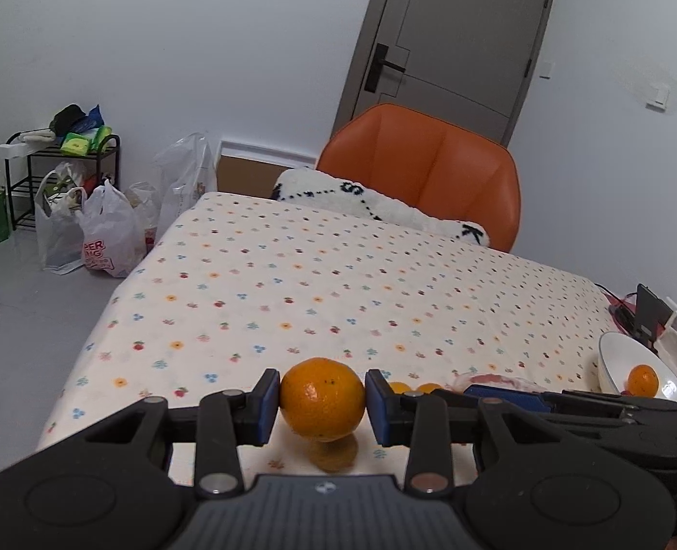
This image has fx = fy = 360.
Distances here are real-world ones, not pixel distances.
Now find how far the spot at pixel (390,301) is from the spot at pixel (197,514). Answer: Straight line: 29 cm.
Are the camera and the spot at pixel (492,259) more than 90 cm apart? Answer: nope
I wonder if the spot at pixel (81,166) is further away from the camera than the spot at pixel (197,514). Answer: yep
Is the spot at pixel (345,275) nearer the camera than the spot at pixel (241,159), or is it the reverse? Answer: The spot at pixel (345,275), it seems.
What's the distance to the spot at pixel (70,218) from the camera position? Answer: Depth: 112 cm.
Need depth of the spot at pixel (390,301) from the camera. Answer: The depth is 33 cm.
